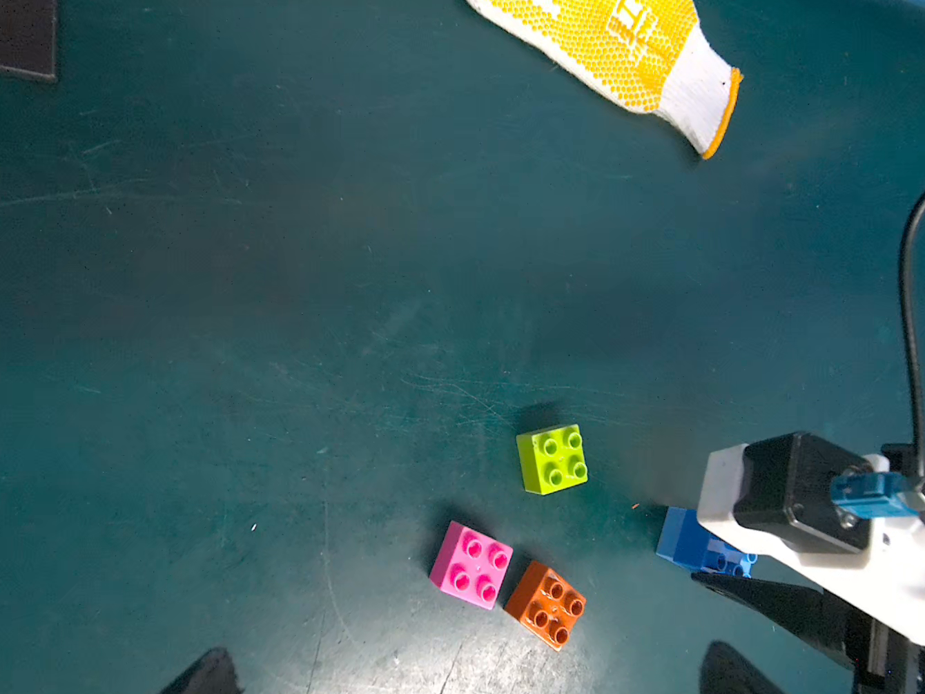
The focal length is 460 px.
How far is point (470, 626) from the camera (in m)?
0.25
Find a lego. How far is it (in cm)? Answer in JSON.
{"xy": [469, 569], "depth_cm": 23.3}
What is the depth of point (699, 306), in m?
0.33
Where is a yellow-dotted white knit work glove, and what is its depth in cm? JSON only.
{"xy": [594, 2], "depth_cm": 29.3}
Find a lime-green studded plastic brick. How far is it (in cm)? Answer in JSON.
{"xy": [552, 448], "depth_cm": 25.7}
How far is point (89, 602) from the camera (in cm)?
19.0
